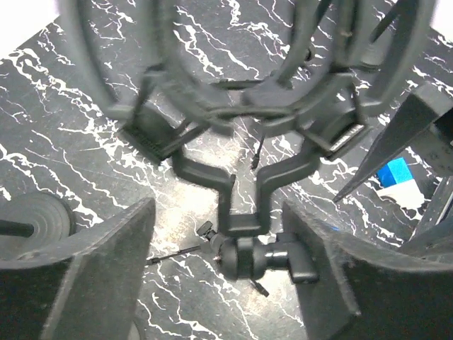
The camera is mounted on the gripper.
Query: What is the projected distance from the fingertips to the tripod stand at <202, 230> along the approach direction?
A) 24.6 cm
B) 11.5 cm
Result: B
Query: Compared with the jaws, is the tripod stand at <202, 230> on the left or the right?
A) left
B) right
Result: A
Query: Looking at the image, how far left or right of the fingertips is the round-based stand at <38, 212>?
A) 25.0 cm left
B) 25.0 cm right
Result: A
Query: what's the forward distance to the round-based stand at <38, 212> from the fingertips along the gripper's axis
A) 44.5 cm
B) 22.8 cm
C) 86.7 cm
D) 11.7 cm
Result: D
